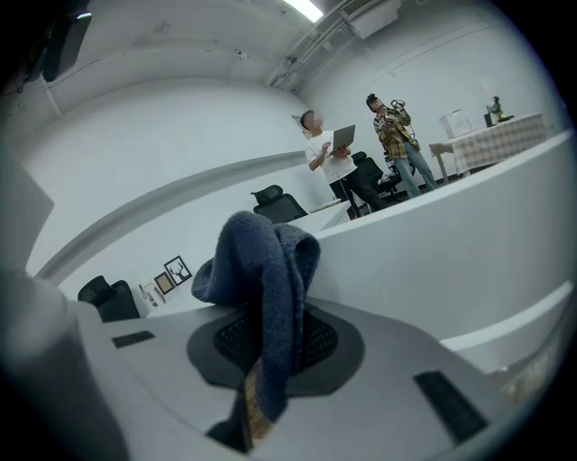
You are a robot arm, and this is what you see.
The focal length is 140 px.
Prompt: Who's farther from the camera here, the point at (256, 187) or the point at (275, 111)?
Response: point at (275, 111)

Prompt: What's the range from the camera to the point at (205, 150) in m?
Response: 1.04

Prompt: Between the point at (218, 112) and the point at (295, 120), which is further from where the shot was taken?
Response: point at (295, 120)

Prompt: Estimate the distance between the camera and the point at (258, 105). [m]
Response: 1.51

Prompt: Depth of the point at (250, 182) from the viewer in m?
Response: 1.40

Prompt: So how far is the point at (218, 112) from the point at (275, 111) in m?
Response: 0.93

